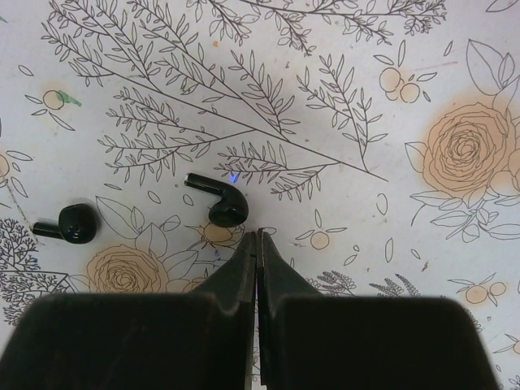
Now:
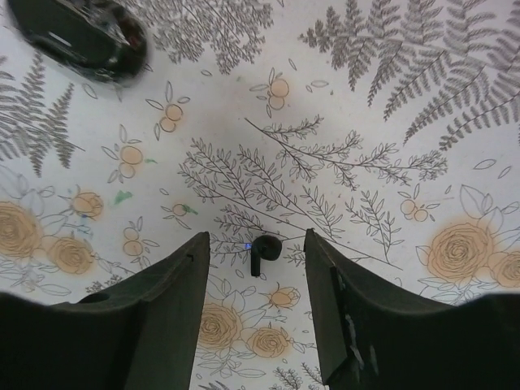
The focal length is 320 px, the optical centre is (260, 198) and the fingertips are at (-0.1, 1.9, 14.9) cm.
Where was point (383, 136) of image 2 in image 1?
out of view
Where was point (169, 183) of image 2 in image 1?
[31, 55]
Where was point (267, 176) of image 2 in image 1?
[177, 38]
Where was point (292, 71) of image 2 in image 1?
out of view
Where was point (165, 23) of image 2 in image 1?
out of view
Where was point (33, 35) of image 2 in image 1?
out of view
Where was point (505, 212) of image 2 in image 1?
out of view
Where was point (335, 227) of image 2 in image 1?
[285, 116]
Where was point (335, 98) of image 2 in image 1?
out of view
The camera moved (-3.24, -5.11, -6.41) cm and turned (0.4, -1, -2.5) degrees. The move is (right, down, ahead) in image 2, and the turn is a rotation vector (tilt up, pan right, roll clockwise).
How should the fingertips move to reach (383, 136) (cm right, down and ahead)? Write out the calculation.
Match in image 1: out of view, so can't triangulate
Estimated depth ≈ 18.3 cm
Right of the camera = (x − centre x) × depth / focal length = (383 − 260) × 18.3 / 320 = 7.0 cm
Down from the camera = (y − centre y) × depth / focal length = (136 − 198) × 18.3 / 320 = -3.5 cm
From the fingertips = (right, down, depth) − fingertips = (7.0, -3.5, 18.3) − (-0.1, 1.9, 14.9) = (7.1, -5.4, 3.4) cm
Between the fingers? no
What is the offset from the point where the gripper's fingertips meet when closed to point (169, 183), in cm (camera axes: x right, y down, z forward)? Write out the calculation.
Match in image 1: (31, 55)
Lens distortion: small
Without the rotation = (31, 55) rotated by (-0.4, 1, 2.5) degrees = (46, 50)
Parallax in y = 50 − 183 = -133 px
Pixels from centre = 50 − 198 = -148 px
Depth = (focal length × move down − pixels from centre × move ahead) / parallax = (320 × (-5.11) − (-148) × (-6.41)) / (-133) = (-1635.2 − 948.68) / (-133) = -2583.88 / (-133) = 19.4 cm
Right of the camera = (x − centre x) × depth / focal length = (169 − 260) × 19.4 / 320 = -5.5 cm
Down from the camera = (y − centre y) × depth / focal length = (183 − 198) × 19.4 / 320 = -0.9 cm
From the fingertips = (right, down, depth) − fingertips = (-5.5, -0.9, 19.4) − (-0.1, 1.9, 14.9) = (-5.4, -2.8, 4.5) cm
Between the fingers? no
